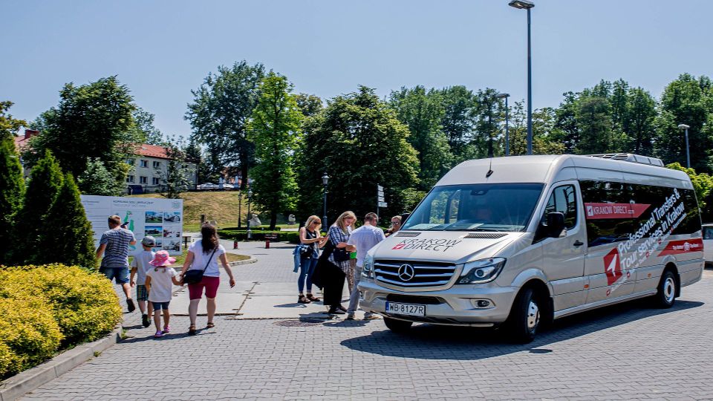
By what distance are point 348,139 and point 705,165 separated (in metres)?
35.9

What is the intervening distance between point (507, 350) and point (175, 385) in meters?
4.05

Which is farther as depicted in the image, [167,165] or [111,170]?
[167,165]

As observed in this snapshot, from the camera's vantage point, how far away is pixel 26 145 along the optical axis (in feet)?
219

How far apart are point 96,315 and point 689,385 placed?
22.7 feet

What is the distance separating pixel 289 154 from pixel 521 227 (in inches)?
1941

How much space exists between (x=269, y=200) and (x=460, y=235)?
47.0 meters

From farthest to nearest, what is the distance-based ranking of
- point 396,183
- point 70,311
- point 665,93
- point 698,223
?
1. point 665,93
2. point 396,183
3. point 698,223
4. point 70,311

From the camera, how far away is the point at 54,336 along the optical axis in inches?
265

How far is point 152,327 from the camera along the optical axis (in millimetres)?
9742

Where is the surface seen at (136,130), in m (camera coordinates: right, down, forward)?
(-28.73, -9.16, 79.81)

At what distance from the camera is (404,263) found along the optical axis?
316 inches

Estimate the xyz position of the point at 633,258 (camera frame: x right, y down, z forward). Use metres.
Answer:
(4.85, 1.02, 10.70)

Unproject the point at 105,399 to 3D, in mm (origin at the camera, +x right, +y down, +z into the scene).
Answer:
(-2312, 1833, 5645)

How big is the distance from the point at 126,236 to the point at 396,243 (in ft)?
17.6

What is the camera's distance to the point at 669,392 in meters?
5.69

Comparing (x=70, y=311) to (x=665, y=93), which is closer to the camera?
(x=70, y=311)

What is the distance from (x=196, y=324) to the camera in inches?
391

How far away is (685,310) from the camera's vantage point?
11672 millimetres

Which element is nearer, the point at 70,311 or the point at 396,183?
the point at 70,311

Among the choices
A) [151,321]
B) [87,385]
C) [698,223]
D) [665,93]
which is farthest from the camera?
[665,93]

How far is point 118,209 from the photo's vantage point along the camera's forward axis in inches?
768

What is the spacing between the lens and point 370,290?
333 inches
